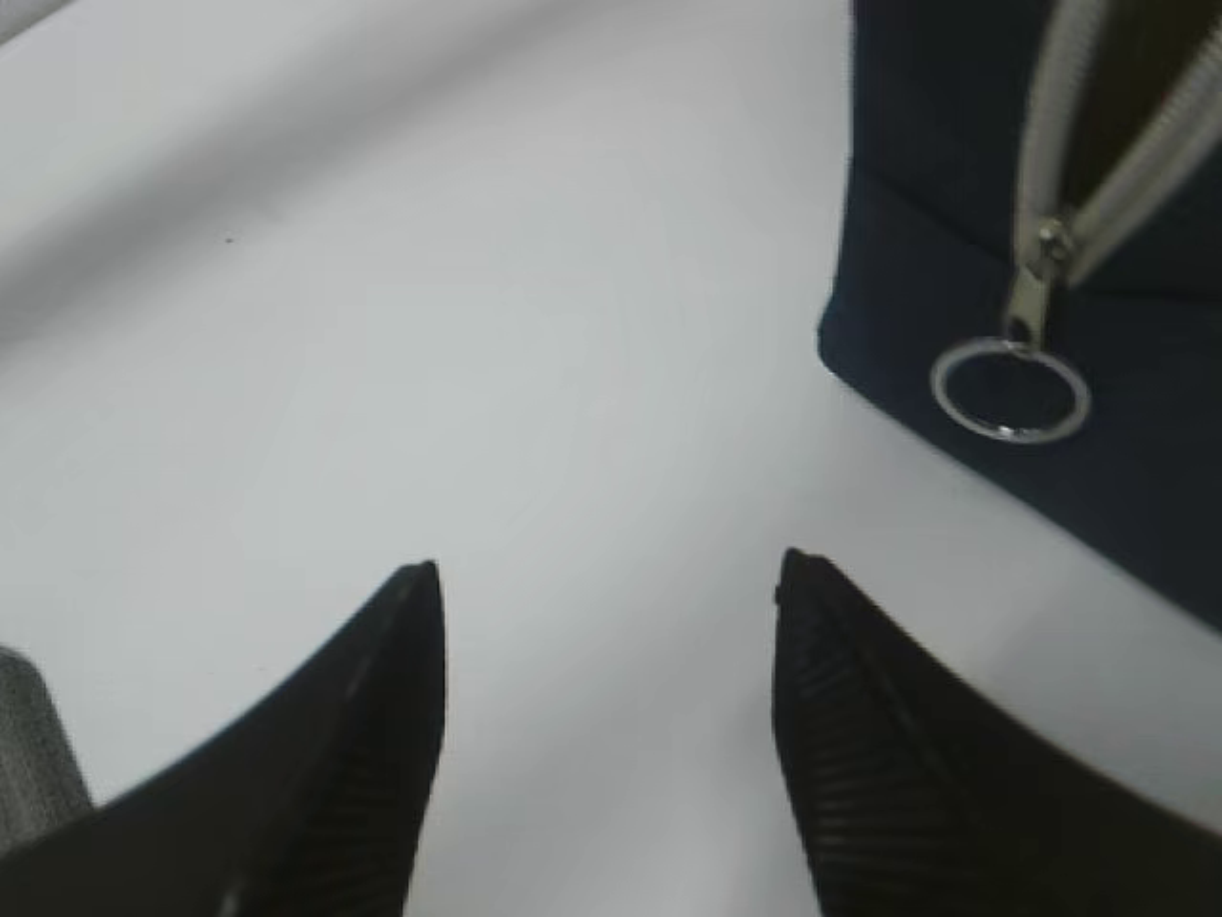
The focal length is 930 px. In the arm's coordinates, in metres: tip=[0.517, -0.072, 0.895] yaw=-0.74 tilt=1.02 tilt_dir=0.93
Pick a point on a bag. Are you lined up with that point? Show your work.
Bag: pixel (1037, 134)
Going straight down, the gripper lands at: (677, 821)
Gap right in the picture ~ 0.072 m
Gap up in the picture ~ 0.078 m
Picture right, in the arm's axes = (cos(yaw), sin(yaw)) = (cos(-0.74), sin(-0.74)) = (0.738, -0.674)
Picture up, in the arm's axes = (-sin(yaw), cos(yaw)) = (0.674, 0.738)
Move = gap right * picture right + gap up * picture up = 0.072 * (0.738, -0.674) + 0.078 * (0.674, 0.738) = (0.106, 0.009) m
New position = tip + move = (0.517, -0.072) + (0.106, 0.009) = (0.623, -0.063) m
Distance to move = sqrt(0.106**2 + 0.009**2) = 0.106 m
Lined up (within 0.02 m)? 0.106 >= 0.02, so no
